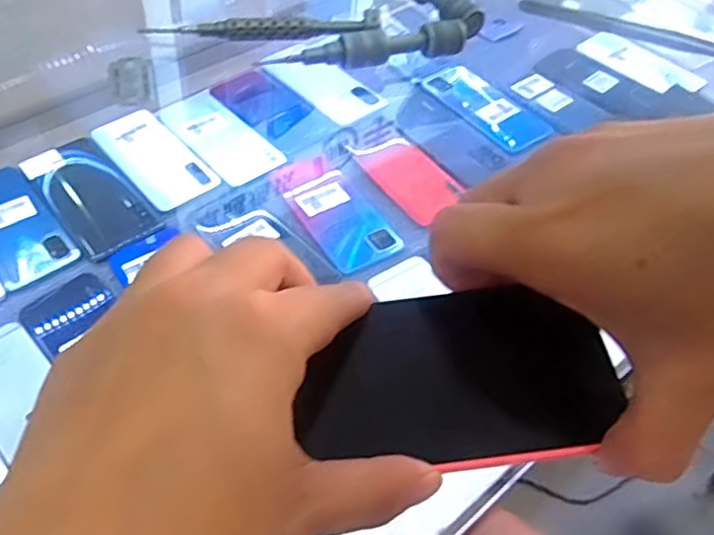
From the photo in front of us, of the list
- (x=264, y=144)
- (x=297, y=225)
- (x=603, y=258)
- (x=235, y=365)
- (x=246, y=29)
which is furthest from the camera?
(x=264, y=144)

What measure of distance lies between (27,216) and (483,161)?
0.487m

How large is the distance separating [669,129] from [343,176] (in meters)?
0.507

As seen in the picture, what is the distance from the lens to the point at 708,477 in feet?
3.784

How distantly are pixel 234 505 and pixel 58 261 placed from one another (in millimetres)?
508

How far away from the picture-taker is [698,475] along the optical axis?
1.165 metres

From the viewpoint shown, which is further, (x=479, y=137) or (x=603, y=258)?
(x=479, y=137)

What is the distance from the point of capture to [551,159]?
18.2 cm

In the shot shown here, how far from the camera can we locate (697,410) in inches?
6.68

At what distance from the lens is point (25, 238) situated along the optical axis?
1.887 ft

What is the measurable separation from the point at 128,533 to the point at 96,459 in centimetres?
1.7

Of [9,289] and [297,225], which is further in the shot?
[297,225]

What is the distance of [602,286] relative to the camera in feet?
0.552

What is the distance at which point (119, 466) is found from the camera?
0.119m

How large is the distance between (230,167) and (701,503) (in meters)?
1.018

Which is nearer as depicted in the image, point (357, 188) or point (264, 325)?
point (264, 325)

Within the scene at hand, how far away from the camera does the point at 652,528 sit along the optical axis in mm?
1120

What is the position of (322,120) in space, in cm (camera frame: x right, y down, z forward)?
(-4.4, -17.5, 74.1)

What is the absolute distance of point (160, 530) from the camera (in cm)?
11.6

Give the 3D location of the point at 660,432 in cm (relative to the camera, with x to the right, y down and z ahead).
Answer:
(8.2, 4.5, 17.5)

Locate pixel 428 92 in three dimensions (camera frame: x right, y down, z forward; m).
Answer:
(0.086, -0.217, 0.788)

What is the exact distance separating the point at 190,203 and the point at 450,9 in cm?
36.4

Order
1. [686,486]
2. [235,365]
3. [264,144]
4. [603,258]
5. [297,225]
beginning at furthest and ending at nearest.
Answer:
1. [686,486]
2. [264,144]
3. [297,225]
4. [603,258]
5. [235,365]
